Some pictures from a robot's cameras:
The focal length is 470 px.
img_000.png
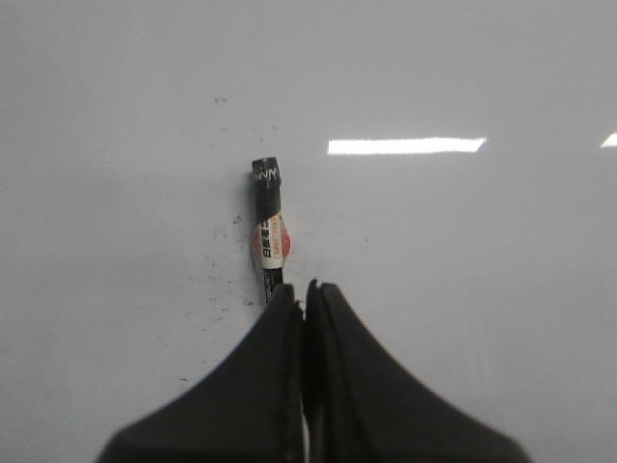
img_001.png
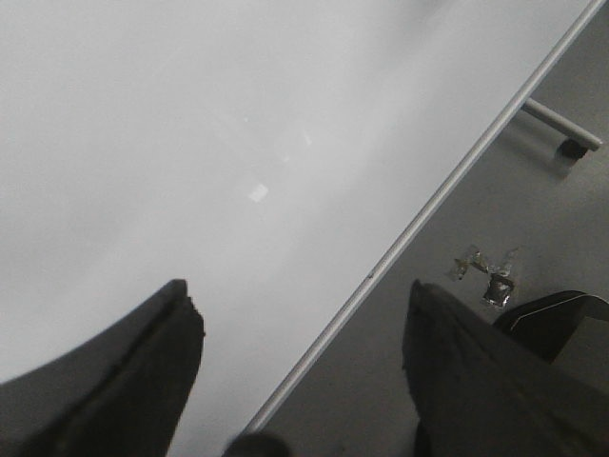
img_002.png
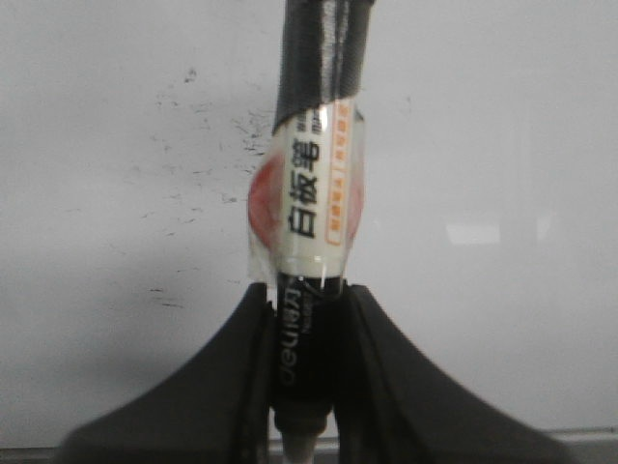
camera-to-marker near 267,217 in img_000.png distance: 33.9 centimetres
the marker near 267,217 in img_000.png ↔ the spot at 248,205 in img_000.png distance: 3.1 centimetres
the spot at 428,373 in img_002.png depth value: 8.1 centimetres
